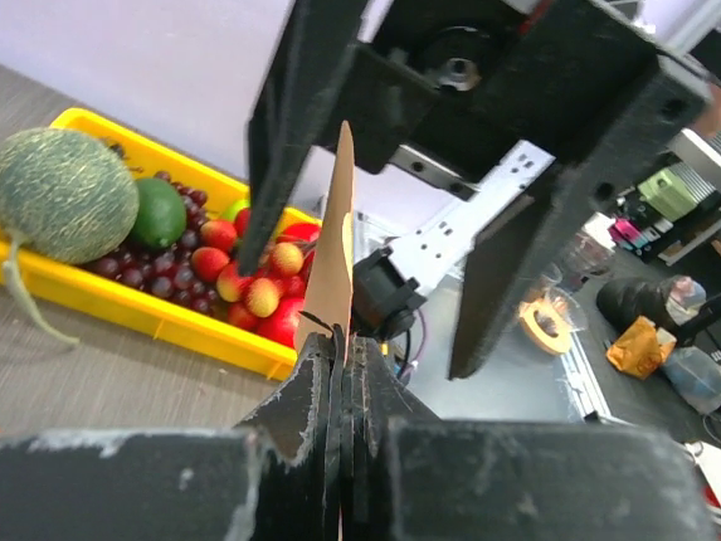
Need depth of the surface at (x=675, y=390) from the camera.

about 318.8 cm

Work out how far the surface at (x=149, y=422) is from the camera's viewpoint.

about 43.6 cm

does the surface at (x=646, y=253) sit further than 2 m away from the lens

yes

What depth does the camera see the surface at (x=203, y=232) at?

about 54.2 cm

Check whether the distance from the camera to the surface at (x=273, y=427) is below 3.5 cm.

no

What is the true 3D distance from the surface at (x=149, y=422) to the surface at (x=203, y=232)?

about 20.8 cm

